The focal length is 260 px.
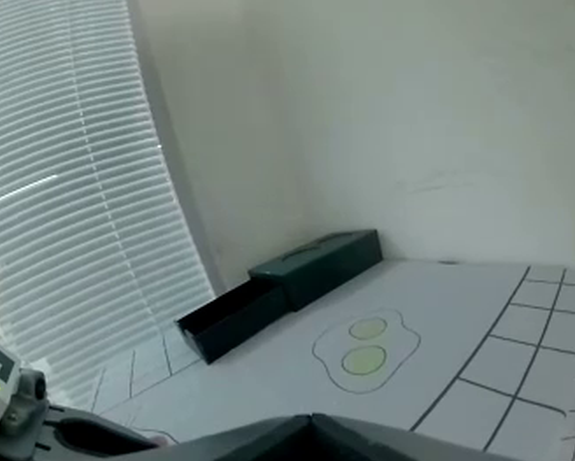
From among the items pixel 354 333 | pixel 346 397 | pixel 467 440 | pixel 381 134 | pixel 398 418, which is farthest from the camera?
pixel 381 134

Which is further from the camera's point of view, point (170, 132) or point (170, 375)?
point (170, 132)

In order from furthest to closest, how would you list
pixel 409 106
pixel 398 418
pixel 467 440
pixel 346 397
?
pixel 409 106 > pixel 346 397 > pixel 398 418 > pixel 467 440

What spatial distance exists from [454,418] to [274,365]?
0.20m

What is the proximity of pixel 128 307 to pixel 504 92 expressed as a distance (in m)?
0.75

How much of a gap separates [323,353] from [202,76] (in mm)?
670

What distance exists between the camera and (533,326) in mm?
177

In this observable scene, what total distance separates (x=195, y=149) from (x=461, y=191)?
0.54 meters

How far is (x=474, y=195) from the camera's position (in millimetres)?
341

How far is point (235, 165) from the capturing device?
2.106 feet

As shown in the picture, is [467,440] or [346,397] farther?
[346,397]

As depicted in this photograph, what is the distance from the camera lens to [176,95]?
588 millimetres

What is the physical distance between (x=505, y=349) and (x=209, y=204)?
590 mm

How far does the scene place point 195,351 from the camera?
0.37 meters

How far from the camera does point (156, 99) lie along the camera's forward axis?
1.863 feet

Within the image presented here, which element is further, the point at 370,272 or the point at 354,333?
the point at 370,272

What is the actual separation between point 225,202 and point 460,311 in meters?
0.52

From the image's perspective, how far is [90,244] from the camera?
0.51m

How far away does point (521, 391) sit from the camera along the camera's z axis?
0.12 m

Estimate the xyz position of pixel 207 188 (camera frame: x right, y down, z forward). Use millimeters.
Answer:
(-180, -98, 606)

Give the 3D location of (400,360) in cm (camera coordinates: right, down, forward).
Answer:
(10.6, 11.9, 21.4)

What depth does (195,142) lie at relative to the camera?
1.974 feet

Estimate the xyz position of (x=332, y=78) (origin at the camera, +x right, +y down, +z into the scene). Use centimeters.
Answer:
(8.1, -30.2, 50.2)
